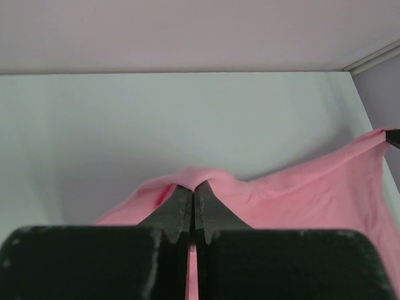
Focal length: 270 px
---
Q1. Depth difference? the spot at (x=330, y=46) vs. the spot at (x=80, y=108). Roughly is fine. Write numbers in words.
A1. twenty-two centimetres

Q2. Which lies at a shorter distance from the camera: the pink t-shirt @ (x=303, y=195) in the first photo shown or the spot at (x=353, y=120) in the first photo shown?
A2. the pink t-shirt @ (x=303, y=195) in the first photo shown

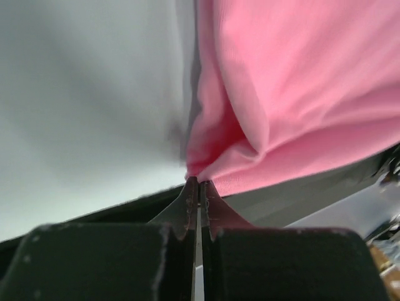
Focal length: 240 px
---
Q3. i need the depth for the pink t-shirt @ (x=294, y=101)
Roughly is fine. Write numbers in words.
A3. seventeen centimetres

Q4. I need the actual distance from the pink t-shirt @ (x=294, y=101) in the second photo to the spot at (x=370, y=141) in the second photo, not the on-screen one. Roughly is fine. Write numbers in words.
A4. twelve centimetres

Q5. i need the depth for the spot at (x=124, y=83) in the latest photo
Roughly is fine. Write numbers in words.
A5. eleven centimetres

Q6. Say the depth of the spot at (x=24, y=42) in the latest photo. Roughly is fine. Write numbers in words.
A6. nine centimetres

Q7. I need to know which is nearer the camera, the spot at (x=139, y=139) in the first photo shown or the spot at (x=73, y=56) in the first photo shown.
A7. the spot at (x=73, y=56) in the first photo shown

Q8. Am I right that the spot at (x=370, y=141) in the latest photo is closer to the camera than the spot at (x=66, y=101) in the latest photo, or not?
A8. nope

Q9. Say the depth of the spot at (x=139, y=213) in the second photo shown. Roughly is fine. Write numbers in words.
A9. eighteen centimetres

